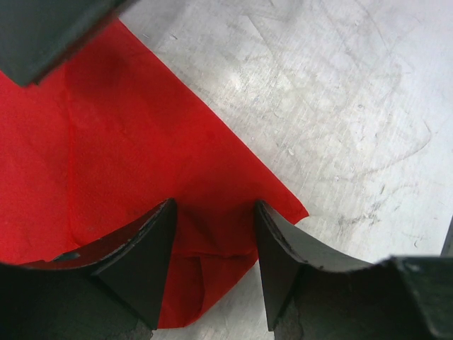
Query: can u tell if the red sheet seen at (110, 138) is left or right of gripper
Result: left
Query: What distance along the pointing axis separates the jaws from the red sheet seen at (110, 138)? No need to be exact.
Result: 3 centimeters
